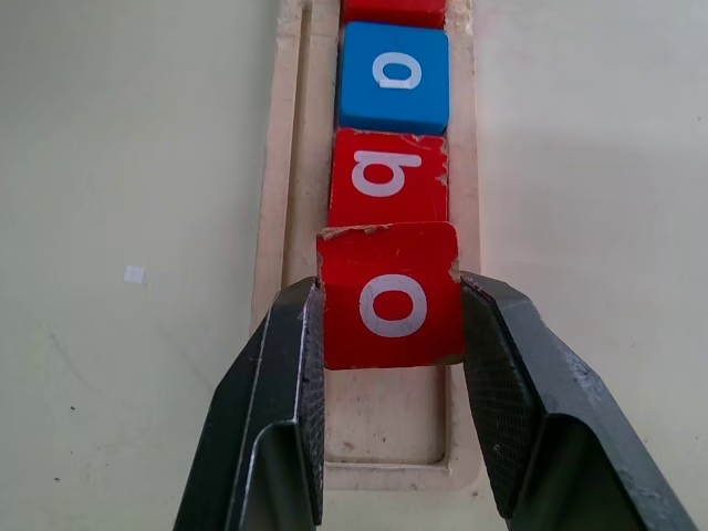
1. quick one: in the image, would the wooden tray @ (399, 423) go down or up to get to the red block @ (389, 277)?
up
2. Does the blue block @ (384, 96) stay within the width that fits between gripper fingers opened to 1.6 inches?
yes
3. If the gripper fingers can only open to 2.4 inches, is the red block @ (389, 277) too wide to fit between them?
no
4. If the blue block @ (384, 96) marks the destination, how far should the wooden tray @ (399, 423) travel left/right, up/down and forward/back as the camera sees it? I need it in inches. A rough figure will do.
0 inches to the left, then 3 inches up, then 1 inch forward
